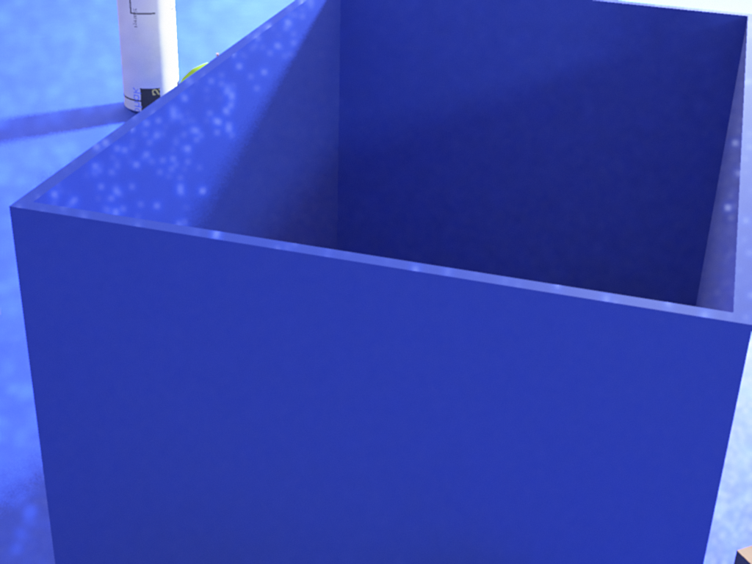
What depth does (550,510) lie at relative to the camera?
0.42 metres

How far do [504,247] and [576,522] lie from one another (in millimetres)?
393

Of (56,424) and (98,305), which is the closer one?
(98,305)

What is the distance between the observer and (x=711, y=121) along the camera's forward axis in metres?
0.72

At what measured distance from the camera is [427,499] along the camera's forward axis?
0.43 meters

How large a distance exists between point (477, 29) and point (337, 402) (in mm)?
377

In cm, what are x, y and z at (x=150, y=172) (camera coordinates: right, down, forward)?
(-10.0, -4.8, 52.3)

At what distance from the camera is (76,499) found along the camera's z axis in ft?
1.59

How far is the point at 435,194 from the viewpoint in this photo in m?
0.79

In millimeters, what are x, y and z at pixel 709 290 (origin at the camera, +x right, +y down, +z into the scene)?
(169, 4, 599)

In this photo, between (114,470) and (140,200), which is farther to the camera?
(140,200)

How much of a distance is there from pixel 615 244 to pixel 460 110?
0.13m

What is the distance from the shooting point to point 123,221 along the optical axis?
41.9 cm

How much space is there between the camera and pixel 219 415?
1.456 feet

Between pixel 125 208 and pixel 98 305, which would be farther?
pixel 125 208

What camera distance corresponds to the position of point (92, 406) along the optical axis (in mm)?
460

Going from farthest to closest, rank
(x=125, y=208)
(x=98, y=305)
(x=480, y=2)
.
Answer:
(x=480, y=2) → (x=125, y=208) → (x=98, y=305)

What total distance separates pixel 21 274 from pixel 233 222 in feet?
0.66

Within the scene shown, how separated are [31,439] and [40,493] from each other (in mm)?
51

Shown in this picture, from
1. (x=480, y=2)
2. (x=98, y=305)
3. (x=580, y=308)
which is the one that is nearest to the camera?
(x=580, y=308)

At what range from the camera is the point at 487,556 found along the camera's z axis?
17.24 inches

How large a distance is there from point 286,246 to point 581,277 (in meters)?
0.42

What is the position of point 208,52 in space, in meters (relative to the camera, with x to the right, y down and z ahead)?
(-0.187, -0.255, 1.316)
